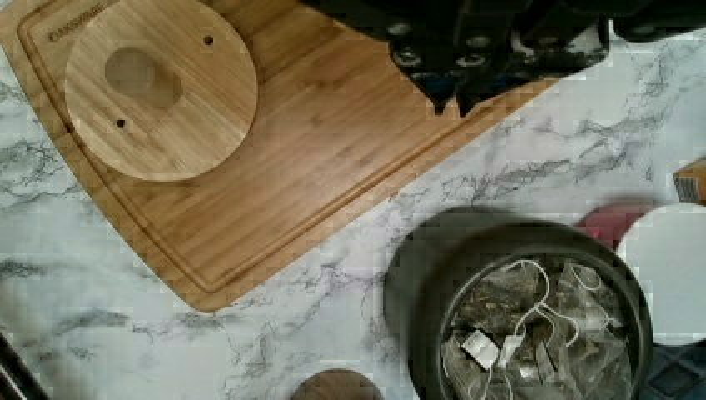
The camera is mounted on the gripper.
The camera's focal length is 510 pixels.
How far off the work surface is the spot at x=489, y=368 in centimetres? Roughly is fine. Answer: 15
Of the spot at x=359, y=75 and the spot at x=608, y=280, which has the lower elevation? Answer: spot at x=359, y=75
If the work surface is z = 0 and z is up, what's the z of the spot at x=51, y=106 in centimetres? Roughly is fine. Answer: 2
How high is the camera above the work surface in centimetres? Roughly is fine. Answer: 45
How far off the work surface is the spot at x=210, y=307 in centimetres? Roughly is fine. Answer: 2
